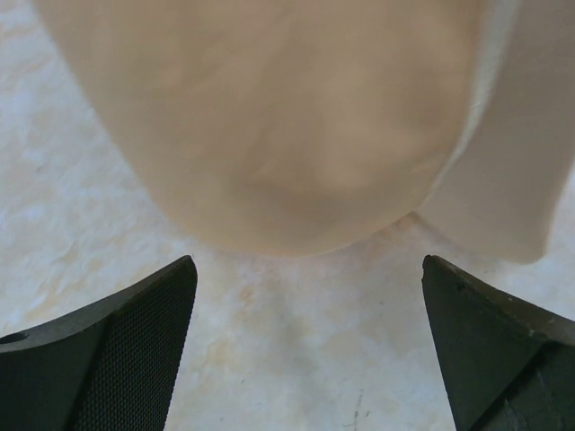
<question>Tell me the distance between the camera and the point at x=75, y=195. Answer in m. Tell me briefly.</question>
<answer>It's 0.353 metres away.</answer>
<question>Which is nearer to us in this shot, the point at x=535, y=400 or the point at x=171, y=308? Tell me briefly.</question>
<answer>The nearer one is the point at x=535, y=400.</answer>
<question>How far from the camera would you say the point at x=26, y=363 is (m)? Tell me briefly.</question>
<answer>Depth: 0.063 metres.</answer>
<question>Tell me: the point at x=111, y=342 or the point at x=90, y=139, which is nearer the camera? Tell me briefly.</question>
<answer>It looks like the point at x=111, y=342 is nearer.</answer>
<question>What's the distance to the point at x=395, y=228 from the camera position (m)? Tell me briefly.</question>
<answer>Close to 0.312 metres.</answer>
